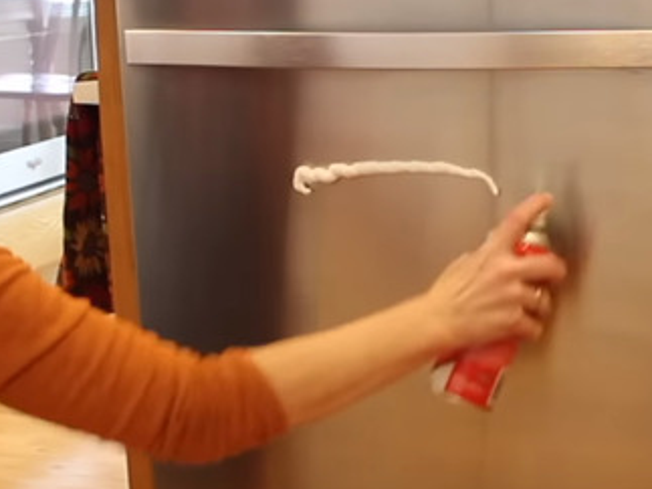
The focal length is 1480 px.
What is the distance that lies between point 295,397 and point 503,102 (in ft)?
1.62

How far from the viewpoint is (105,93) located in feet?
5.15

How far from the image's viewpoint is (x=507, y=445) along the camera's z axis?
1.46m

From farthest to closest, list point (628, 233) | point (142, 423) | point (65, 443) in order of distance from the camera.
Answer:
point (65, 443) > point (628, 233) > point (142, 423)

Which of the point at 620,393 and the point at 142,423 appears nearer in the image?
the point at 142,423

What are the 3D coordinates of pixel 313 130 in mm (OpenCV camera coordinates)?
(-12, -111, 1460)

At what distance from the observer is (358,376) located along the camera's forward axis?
99 centimetres

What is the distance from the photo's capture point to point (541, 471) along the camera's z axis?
1.46 meters

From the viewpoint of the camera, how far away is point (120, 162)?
1.58 meters

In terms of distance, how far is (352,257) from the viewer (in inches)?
58.0

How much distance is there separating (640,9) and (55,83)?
7.42ft

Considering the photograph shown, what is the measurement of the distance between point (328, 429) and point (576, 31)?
0.48m

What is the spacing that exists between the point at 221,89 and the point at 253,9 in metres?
0.09

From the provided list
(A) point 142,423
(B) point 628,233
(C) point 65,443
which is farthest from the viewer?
(C) point 65,443

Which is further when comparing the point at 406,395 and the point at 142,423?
the point at 406,395

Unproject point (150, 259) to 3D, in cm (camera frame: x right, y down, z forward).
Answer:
(-18, 2, 157)

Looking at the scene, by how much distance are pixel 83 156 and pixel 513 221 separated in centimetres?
86

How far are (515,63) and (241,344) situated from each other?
1.36ft

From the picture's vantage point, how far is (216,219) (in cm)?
152

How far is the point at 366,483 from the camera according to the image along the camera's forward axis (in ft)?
5.01

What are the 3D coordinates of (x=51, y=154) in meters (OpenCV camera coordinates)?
(-0.62, -0.20, 3.38)

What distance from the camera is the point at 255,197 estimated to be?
1502 millimetres

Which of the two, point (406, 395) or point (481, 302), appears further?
point (406, 395)
